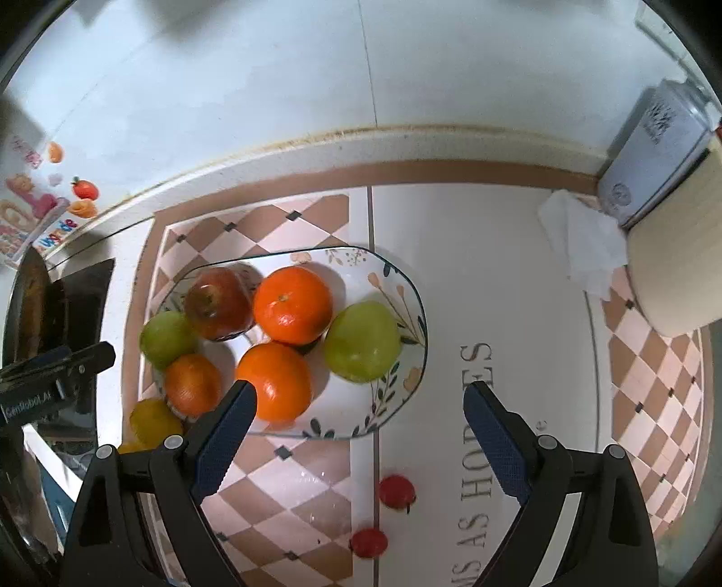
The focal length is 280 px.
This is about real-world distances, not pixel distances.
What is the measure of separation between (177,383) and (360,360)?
0.152m

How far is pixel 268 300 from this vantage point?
7.84 inches

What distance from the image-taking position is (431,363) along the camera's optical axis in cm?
22.4

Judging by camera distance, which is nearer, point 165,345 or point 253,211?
point 165,345

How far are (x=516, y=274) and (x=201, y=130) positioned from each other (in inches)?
14.20

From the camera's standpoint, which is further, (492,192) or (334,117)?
(492,192)

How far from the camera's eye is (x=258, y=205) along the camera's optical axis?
29.7cm

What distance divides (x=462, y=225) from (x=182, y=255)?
1.068 feet

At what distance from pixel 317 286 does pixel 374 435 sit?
13.0 cm

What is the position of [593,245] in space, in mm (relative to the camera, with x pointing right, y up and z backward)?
(254, 66, -219)

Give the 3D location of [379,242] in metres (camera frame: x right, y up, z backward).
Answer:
(0.019, 0.061, -0.262)

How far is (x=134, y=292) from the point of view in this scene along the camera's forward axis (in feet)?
0.965

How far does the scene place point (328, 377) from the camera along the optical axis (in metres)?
0.225

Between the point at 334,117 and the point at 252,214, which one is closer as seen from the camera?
the point at 334,117

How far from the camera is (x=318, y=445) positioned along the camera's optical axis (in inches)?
8.53

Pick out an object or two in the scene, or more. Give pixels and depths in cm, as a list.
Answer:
- floral plate (406,289): 21.7 cm
- red apple (217,303): 20.0 cm

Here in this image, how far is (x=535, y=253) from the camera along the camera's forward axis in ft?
0.778

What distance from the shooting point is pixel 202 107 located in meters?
0.194
